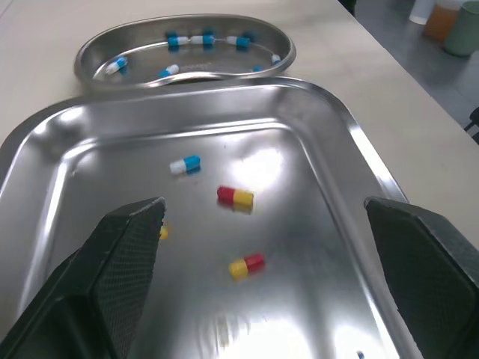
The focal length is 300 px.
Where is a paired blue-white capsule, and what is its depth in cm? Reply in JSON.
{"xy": [191, 162], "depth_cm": 18.3}
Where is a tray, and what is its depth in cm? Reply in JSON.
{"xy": [140, 41], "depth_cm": 27.8}
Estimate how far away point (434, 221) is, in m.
0.071
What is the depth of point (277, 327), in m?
0.126
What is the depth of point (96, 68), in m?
0.245
